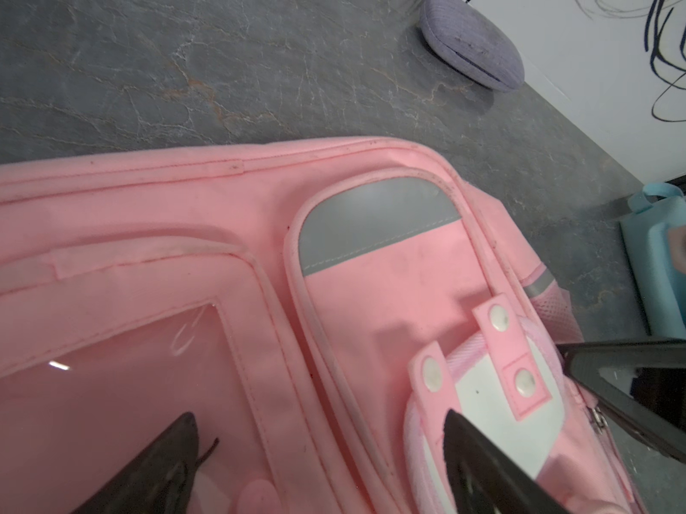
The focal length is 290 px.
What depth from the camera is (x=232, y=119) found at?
188 millimetres

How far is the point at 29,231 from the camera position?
0.082 m

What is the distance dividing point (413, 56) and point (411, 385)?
331mm

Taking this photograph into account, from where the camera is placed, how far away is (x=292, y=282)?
11.4 cm

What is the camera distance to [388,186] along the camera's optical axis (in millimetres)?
154

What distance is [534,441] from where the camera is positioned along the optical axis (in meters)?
0.144

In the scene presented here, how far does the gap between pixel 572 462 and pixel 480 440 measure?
4.89 inches

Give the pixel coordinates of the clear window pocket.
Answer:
(91, 401)

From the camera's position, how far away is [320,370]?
0.109 metres

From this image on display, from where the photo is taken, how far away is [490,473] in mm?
71

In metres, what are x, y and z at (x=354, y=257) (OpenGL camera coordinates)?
(0.005, 0.000, -0.132)

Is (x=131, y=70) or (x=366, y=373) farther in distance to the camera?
(x=131, y=70)

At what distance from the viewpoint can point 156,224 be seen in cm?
10.1

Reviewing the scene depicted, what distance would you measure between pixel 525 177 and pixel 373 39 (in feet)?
0.794

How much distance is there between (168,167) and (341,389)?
10.5 cm

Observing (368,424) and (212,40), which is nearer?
(368,424)

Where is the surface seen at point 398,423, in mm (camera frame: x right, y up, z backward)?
(22, -63, -117)
